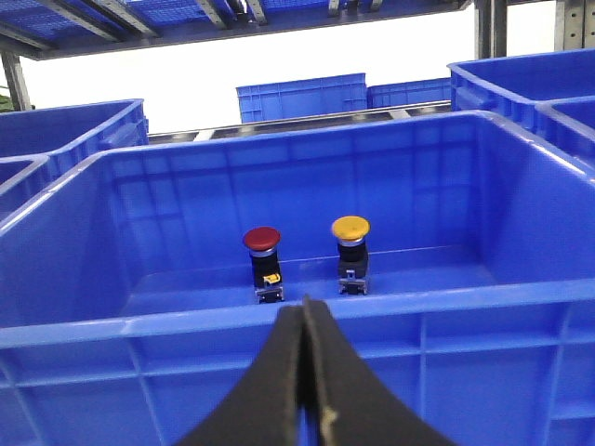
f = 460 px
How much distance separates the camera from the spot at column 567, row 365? Approx. 22.5 centimetres.
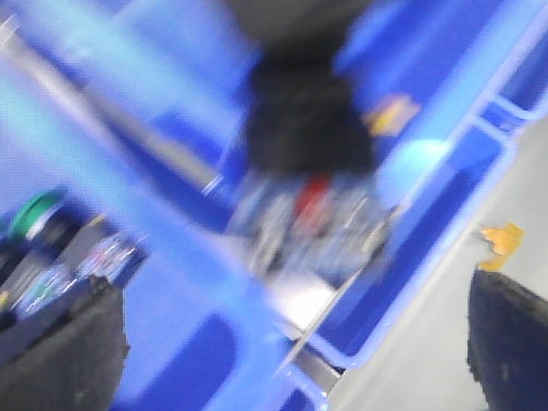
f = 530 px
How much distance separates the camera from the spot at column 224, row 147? Approx. 22.4 centimetres.
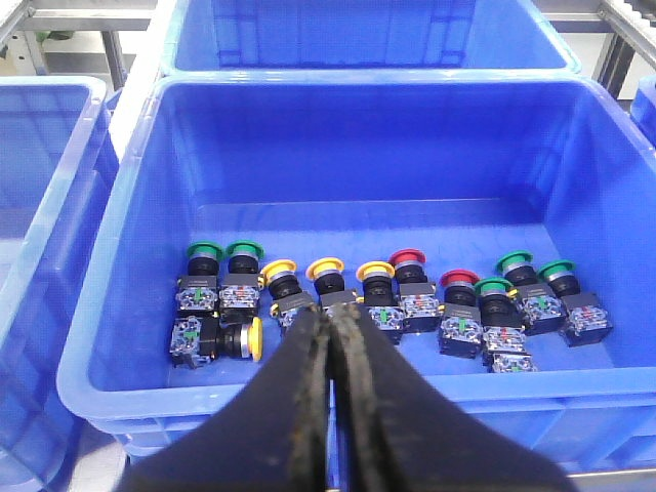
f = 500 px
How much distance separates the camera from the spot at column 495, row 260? Approx. 53.8 centimetres.
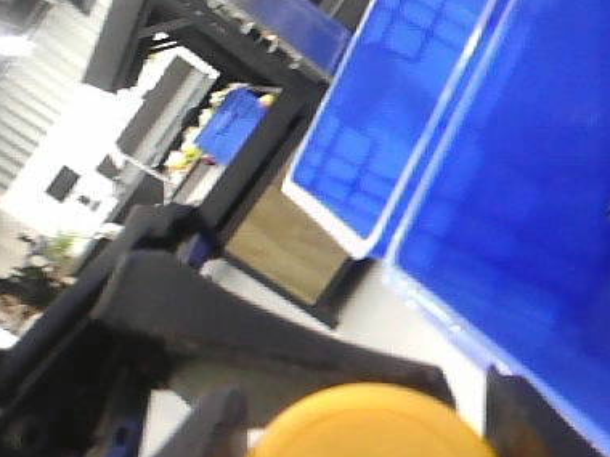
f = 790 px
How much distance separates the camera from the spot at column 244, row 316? Approx. 17.1 centimetres.
